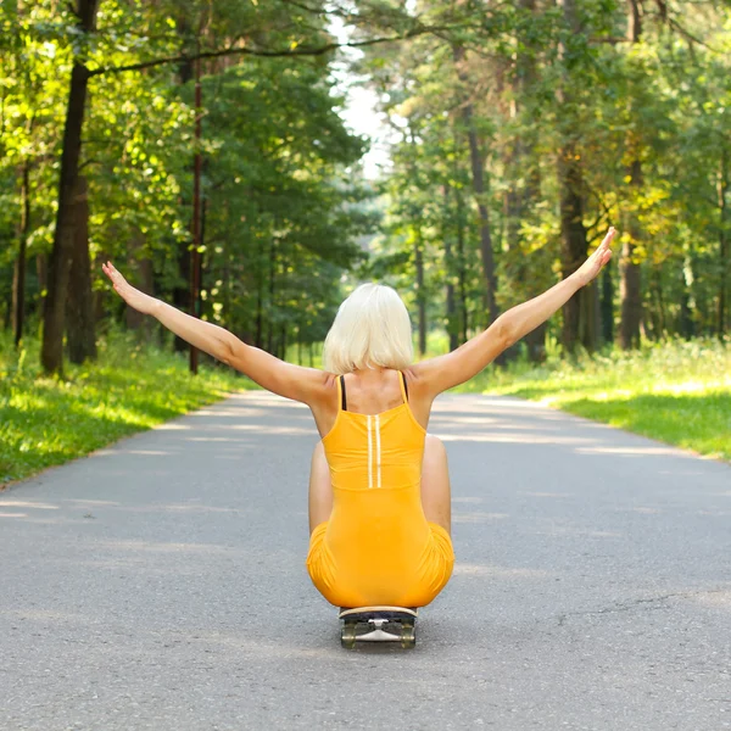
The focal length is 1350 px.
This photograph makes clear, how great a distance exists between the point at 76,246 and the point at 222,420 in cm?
885

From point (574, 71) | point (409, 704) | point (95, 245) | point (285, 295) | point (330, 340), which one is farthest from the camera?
point (285, 295)

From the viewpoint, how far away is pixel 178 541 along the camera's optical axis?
8.94 meters

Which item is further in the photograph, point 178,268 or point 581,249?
point 178,268

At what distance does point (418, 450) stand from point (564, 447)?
37.2 feet

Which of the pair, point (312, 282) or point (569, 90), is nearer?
point (569, 90)

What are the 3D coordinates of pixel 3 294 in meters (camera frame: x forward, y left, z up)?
(56.19, 15.11, 2.97)

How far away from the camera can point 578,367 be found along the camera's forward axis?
120ft

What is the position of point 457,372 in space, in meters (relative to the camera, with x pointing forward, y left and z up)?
(5.73, -0.39, -0.03)

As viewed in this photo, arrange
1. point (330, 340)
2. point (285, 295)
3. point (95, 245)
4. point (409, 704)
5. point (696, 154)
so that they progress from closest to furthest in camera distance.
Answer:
point (409, 704), point (330, 340), point (95, 245), point (696, 154), point (285, 295)

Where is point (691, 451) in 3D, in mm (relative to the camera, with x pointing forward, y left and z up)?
(16125, -3898, -1027)

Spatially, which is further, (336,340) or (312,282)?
(312,282)

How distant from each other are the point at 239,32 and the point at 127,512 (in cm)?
1609

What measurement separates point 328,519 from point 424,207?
6203cm

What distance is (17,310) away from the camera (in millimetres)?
32844

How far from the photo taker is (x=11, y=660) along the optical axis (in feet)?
17.9

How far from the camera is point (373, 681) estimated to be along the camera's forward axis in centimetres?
520

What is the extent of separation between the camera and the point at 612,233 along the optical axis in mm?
6156

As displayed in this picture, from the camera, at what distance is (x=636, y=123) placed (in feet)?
128

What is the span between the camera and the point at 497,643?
588 centimetres

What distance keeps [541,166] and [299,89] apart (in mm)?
13136

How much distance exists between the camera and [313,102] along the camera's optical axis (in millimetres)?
49312

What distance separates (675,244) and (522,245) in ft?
15.9
